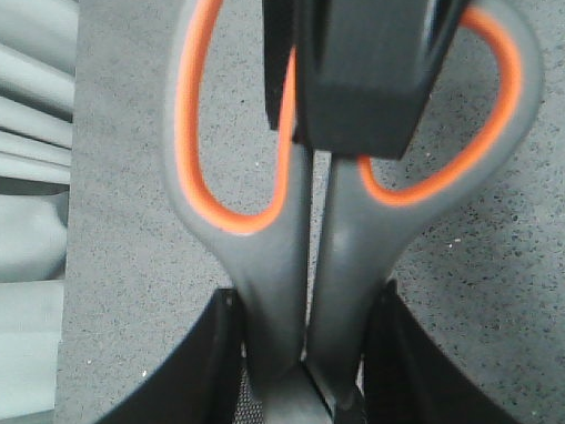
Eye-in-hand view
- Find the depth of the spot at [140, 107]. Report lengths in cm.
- The spot at [140, 107] sits about 59.1 cm away.
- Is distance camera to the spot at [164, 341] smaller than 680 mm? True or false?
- true
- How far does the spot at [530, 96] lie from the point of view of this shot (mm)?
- The spot at [530, 96] sits about 102 mm away.
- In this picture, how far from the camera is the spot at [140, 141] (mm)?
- Roughly 577 mm.
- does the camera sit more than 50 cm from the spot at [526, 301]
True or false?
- false
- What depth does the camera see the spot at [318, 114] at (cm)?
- About 9.8 cm from the camera.
